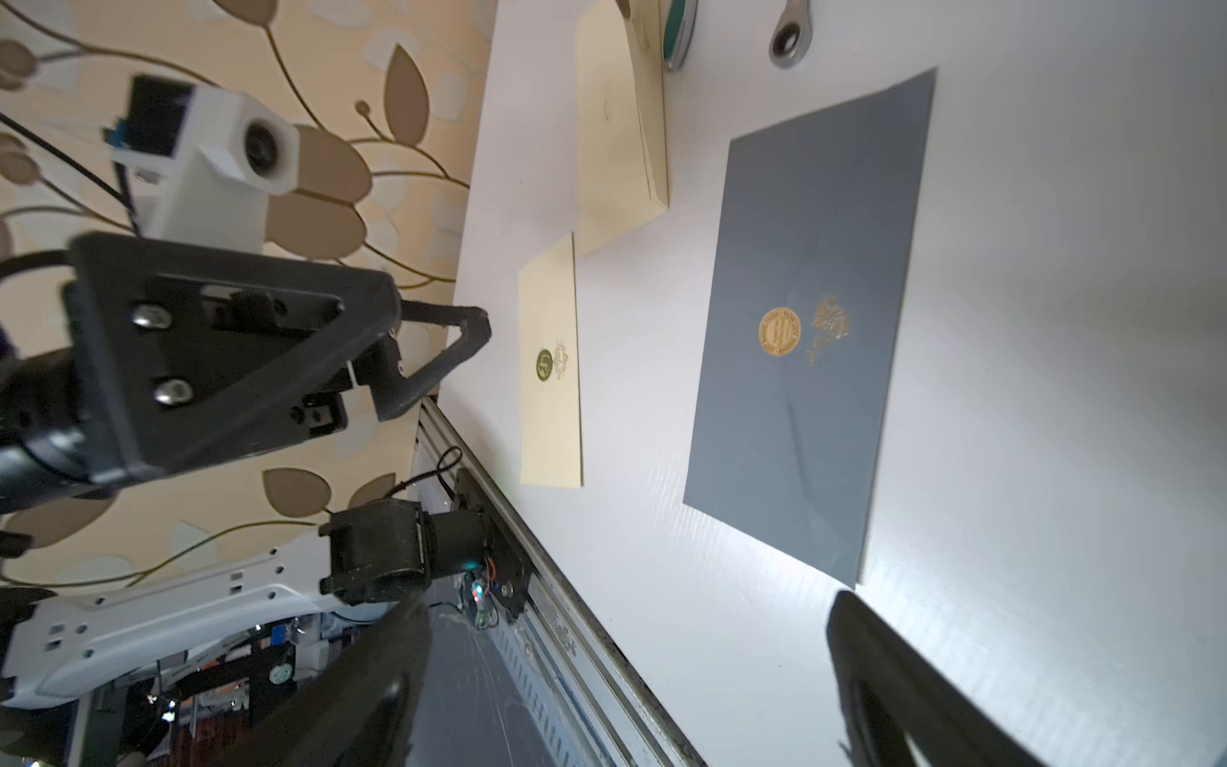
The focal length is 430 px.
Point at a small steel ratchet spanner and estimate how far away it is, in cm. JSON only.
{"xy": [790, 41], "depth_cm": 24.3}
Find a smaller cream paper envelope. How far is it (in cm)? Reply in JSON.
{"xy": [551, 464], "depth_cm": 41.3}
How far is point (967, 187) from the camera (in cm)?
17.9
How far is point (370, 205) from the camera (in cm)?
60.9
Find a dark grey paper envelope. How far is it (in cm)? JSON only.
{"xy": [824, 177], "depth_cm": 22.5}
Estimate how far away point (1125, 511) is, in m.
0.142
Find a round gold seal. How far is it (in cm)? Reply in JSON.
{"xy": [781, 323], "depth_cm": 23.9}
